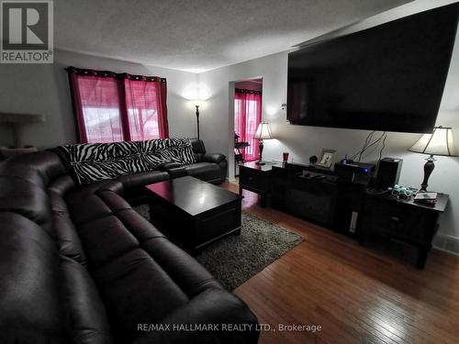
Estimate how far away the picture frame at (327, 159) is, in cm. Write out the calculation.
Edges: (330, 149), (322, 168)
Actual span ≈ 25.7 cm
Apparent span = √((330 − 322)² + (168 − 149)²) = 21 px
Focal length ≈ 210 px
Distance from the camera = focal length × actual span / apparent span = 210 × 25.7 / 21 = 257.0 cm
